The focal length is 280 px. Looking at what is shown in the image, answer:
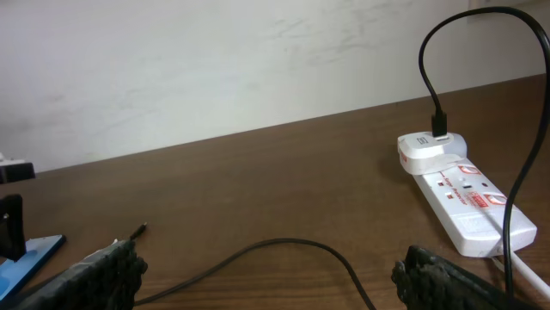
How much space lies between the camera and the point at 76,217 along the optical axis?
0.490m

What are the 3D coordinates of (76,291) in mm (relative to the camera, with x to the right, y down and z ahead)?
(-47, 33, 66)

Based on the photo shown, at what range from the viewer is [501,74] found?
1.826ft

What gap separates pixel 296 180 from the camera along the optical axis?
43.2cm

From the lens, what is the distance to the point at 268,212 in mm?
382

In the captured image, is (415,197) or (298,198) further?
(298,198)

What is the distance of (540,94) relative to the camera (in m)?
0.487

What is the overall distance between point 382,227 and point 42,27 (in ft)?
2.390

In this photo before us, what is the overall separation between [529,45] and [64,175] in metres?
1.049

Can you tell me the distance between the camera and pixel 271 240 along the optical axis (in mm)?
334

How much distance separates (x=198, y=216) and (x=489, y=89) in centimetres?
59.9

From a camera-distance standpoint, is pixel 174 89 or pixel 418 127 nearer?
pixel 418 127

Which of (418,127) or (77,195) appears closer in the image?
(418,127)

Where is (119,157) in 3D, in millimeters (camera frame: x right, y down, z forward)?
(-386, 8, 697)

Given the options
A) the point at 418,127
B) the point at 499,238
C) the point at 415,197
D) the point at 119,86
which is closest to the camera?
the point at 499,238

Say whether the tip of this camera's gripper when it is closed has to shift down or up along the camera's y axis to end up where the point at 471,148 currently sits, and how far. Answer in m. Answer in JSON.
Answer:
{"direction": "up", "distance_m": 0.043}

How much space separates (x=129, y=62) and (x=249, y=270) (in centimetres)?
50.9

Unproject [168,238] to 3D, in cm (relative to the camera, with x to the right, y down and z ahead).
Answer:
(-14.4, 11.7, 38.3)

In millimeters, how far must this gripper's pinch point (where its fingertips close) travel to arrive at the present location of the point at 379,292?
204

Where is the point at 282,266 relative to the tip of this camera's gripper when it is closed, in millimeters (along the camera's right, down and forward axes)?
(11, 86, 205)

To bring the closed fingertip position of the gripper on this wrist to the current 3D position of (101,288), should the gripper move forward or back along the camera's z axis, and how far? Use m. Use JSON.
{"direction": "back", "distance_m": 0.019}

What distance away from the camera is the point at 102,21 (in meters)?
0.551

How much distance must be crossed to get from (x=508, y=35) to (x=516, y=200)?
393 mm

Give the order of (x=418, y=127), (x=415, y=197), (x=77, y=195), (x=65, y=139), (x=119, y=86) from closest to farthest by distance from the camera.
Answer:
(x=415, y=197)
(x=418, y=127)
(x=77, y=195)
(x=119, y=86)
(x=65, y=139)

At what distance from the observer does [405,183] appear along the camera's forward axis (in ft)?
1.205

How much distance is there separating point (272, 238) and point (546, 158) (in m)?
0.357

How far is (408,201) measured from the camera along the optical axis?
1.108ft
